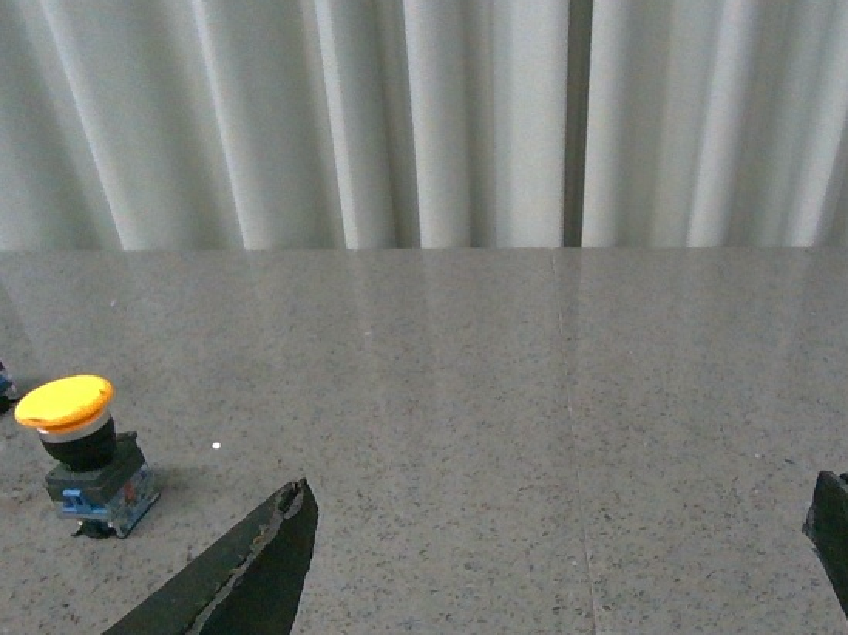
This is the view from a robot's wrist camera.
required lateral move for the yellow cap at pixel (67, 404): left
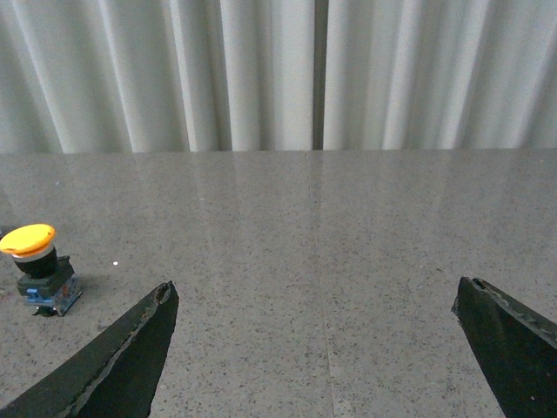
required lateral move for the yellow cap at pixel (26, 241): left
